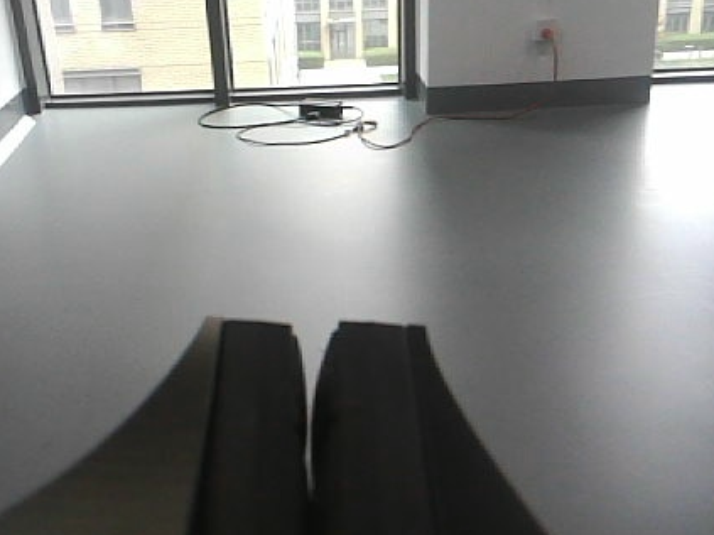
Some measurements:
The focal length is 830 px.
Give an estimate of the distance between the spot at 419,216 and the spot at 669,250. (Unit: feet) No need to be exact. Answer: 2
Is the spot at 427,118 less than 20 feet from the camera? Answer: Yes.
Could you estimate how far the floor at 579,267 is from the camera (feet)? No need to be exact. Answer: 7
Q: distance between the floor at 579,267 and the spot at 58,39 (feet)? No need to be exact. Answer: 8
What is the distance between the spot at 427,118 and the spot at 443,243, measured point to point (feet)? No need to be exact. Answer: 4
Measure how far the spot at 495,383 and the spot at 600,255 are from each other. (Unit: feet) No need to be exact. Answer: 2
